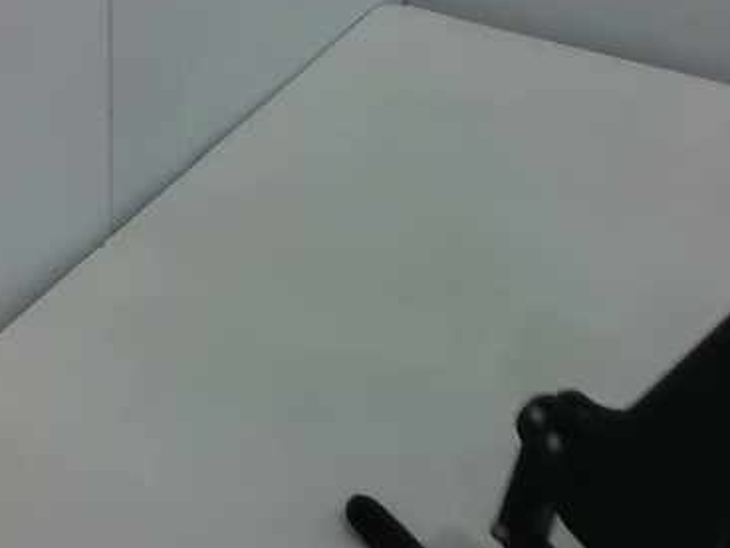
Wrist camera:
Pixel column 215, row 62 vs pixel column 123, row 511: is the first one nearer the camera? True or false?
False.
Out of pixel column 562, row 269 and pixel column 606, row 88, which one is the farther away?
Pixel column 606, row 88.
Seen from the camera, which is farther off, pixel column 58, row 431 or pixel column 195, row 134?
Pixel column 195, row 134.
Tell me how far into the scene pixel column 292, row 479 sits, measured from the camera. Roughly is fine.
Around 48 centimeters.
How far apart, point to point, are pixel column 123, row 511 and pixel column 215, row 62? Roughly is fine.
Around 29 centimeters.
